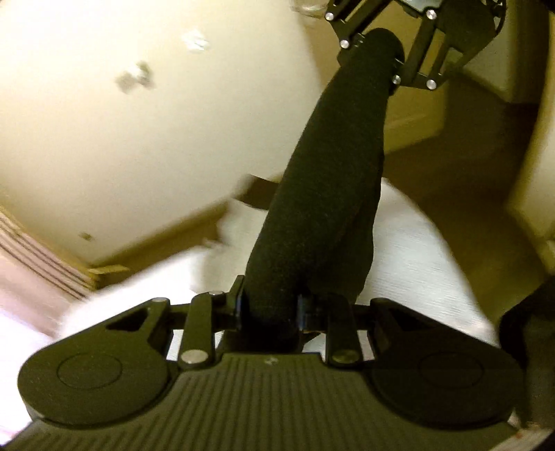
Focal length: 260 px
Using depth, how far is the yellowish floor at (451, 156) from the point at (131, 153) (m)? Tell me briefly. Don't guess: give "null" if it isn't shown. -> Around 2.019 m.
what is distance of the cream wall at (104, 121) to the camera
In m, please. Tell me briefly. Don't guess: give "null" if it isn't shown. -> The camera is 1.124 m from the cream wall at (104, 121).
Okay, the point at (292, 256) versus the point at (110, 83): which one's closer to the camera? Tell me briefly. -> the point at (292, 256)
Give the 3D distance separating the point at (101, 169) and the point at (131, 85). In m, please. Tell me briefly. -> 0.608 m or so.
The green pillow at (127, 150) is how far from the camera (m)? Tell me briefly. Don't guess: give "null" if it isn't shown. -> null
